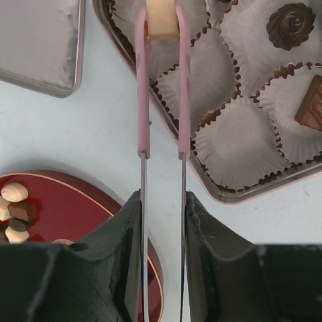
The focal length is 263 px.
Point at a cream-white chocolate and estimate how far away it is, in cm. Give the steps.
Position in the image: (162, 20)
Endpoints: (146, 20), (177, 20)
Span in pixels = 177 − 146 = 31 px
Real span ≈ 1.6 cm
Distance = focal length × real span / span in pixels = 263 × 1.6 / 31 = 13.6 cm
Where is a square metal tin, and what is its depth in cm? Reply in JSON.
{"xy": [216, 191], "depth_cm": 20.8}
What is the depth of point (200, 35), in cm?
17.8
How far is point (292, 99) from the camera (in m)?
0.195
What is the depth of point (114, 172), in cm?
29.2
